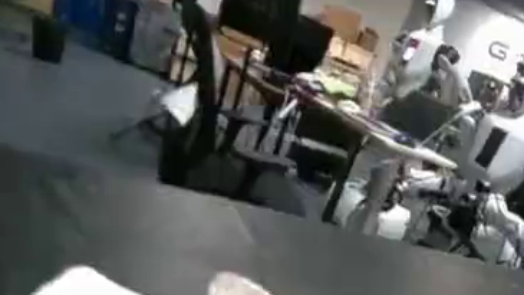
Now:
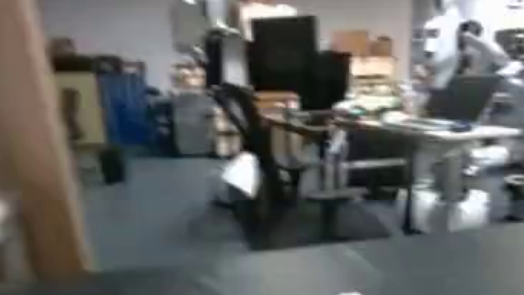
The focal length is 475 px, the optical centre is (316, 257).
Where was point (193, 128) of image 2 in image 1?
[150, 38]
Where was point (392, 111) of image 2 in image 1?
[349, 100]
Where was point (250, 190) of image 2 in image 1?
[183, 123]
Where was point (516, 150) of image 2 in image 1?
[447, 182]
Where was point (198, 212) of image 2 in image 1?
[126, 125]
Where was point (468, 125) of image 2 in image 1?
[412, 141]
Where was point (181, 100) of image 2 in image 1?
[148, 3]
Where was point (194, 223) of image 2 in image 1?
[116, 135]
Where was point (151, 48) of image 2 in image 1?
out of view
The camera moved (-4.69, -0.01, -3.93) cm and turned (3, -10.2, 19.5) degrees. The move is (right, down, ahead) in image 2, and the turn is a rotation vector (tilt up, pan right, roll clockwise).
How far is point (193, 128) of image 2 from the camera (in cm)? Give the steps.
Same point in image 1: (150, 38)
Lens distortion: small
Corrected for the turn = (150, 38) rotated by (-3, 10.2, -19.5) degrees = (187, 127)
Shift in x = 187 − 193 = -6 px, too small to triangulate
Estimated depth ≈ 569.4 cm
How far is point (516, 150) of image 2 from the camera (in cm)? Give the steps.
Same point in image 1: (447, 182)
Lens distortion: small
Corrected for the turn = (447, 182) rotated by (-3, 10.2, -19.5) degrees = (509, 147)
Shift in x = 509 − 516 = -7 px, too small to triangulate
Estimated depth ≈ 209.0 cm
